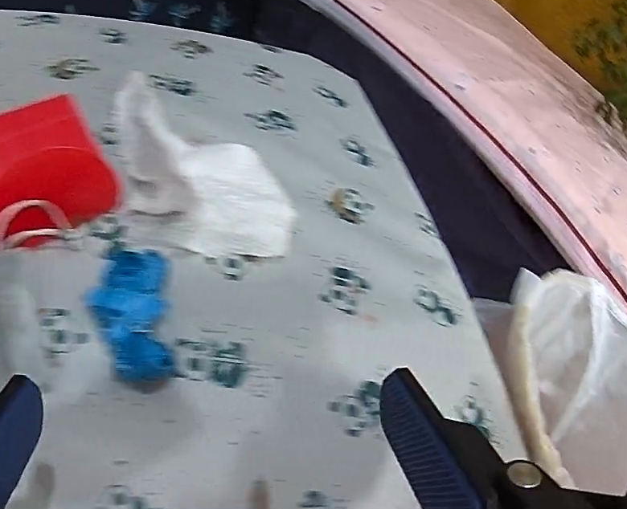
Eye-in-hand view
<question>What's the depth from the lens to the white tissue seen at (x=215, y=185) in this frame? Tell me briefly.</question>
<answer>27.5 cm or so.</answer>
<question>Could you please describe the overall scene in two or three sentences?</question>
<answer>A pale surface with a dark, repeating pattern holds a few items, including a red object, a crumpled white piece and a crumpled blue piece. Dark gripper jaws reach in from the bottom of the view. Beyond the surface are a pink ledge and a white plastic bag.</answer>
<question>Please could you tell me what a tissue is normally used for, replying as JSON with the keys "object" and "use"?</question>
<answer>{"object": "tissue", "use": "wiping or cleaning things up"}</answer>
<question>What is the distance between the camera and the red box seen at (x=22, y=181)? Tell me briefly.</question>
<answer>Somewhere near 20.1 cm.</answer>
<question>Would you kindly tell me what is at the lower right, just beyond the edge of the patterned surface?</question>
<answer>A white plastic bag</answer>
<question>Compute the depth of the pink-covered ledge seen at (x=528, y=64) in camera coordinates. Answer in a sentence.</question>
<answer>It's about 74.6 cm away.</answer>
